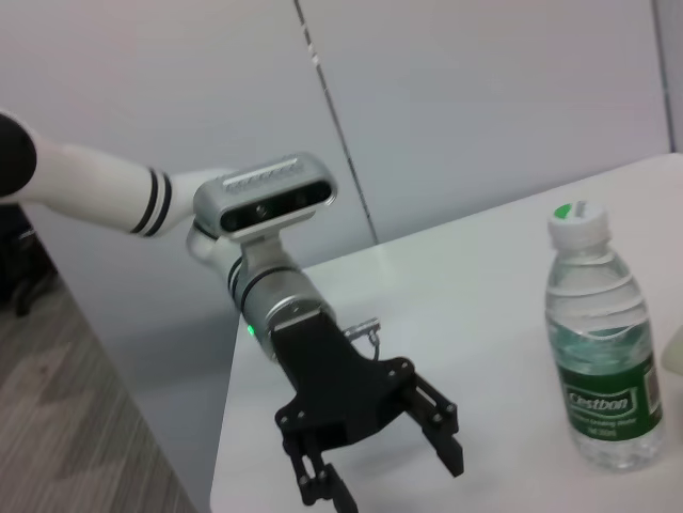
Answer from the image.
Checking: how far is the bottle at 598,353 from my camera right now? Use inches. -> Around 15.1 inches.
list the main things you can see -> robot arm with gripper, camera module, water bottle, white table, grey wall, floor
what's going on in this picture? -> A white robot arm with an open black two-finger gripper and a mounted camera reaches over a white table where a green-labelled water bottle stands.
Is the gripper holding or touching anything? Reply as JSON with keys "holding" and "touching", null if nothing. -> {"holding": null, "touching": null}
